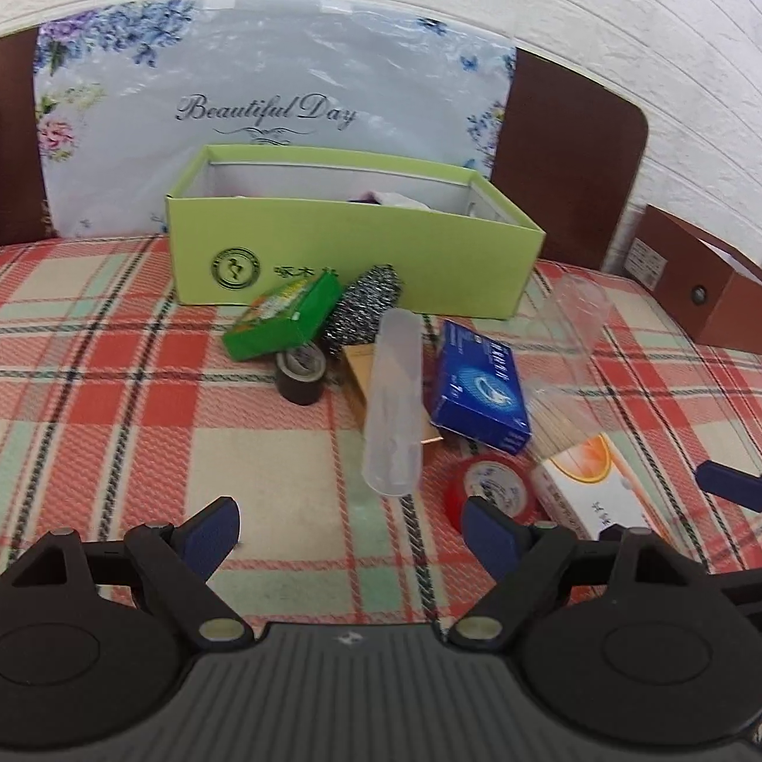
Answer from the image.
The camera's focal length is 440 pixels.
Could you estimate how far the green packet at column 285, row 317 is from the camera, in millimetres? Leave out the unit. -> 238
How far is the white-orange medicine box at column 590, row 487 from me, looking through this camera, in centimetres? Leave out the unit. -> 21.1
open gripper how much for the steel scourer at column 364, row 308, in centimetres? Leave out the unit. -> 3.0
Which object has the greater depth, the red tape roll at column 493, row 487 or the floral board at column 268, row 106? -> floral board
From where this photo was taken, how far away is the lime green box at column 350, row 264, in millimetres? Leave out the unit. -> 299
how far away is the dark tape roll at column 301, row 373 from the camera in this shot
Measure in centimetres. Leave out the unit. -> 25.1
